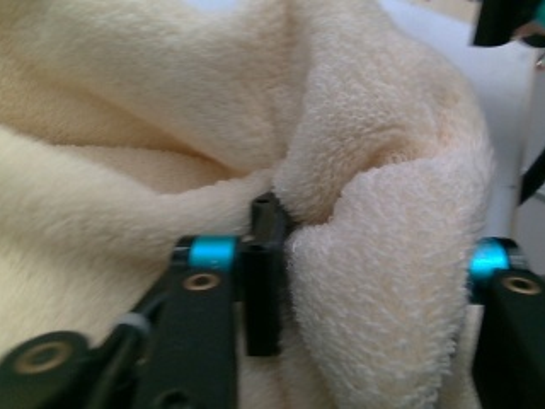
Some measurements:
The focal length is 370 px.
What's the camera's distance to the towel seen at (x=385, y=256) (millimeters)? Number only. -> 77
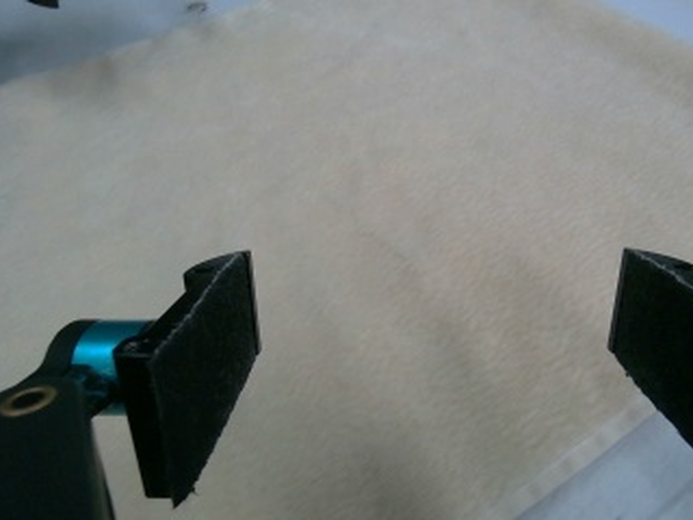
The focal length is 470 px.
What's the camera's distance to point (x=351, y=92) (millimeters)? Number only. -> 273
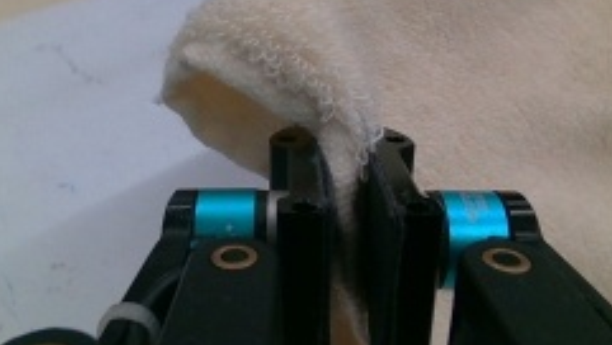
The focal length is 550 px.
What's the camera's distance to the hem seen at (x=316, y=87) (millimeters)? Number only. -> 107
